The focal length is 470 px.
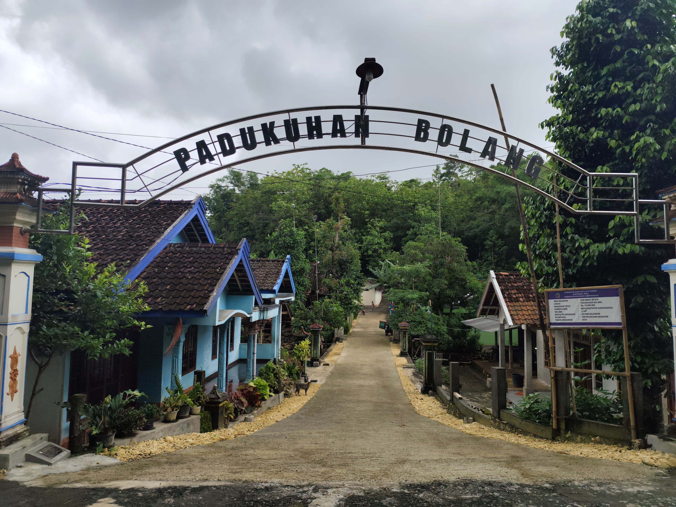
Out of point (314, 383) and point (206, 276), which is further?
point (314, 383)

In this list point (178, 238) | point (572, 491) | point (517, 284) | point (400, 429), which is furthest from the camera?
point (517, 284)

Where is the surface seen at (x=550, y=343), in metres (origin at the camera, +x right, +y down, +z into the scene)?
(3.58, 1.51, 7.92)

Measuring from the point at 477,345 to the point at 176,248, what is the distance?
19.4 m

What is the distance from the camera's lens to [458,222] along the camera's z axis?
45812 mm

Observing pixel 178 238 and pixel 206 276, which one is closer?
pixel 206 276

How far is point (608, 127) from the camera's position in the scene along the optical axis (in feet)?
28.9

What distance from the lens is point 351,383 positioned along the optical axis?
18438 mm

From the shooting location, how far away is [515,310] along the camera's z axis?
15.5 metres

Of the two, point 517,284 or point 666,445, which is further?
point 517,284

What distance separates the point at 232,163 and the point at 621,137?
708cm

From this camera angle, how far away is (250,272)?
13227 millimetres

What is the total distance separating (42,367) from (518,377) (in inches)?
590

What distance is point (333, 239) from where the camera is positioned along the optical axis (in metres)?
35.6

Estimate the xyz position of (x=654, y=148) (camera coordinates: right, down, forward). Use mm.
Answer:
(5219, -1730, 7785)

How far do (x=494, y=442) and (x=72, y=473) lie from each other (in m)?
6.49

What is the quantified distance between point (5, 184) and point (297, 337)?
68.5 feet

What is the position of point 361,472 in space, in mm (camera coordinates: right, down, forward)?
(281, 2628, 5652)

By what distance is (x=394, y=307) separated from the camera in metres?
29.5

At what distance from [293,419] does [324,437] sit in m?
3.33

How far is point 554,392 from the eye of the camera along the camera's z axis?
7.87 metres

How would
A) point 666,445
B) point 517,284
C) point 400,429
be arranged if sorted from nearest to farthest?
point 666,445
point 400,429
point 517,284

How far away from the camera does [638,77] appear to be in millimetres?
8328
